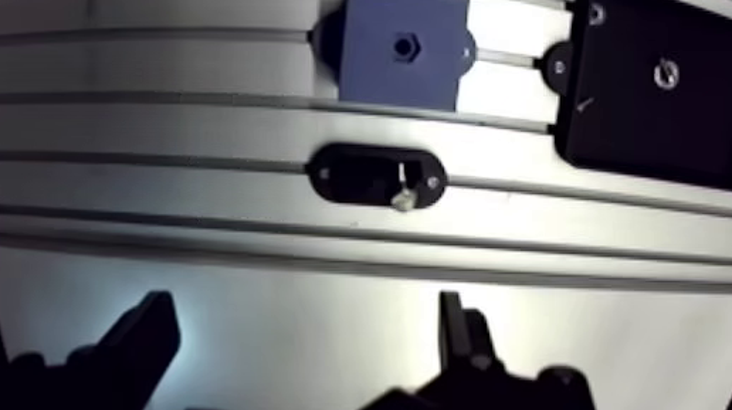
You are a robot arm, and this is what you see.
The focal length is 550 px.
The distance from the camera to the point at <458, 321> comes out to 14.1 cm.
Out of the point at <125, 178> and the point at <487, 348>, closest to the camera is the point at <487, 348>.
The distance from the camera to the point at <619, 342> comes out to 46.2 cm.
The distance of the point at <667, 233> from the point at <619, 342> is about 11.3 cm.
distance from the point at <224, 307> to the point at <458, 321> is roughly 33.4 cm
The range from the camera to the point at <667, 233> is 44.2 cm.
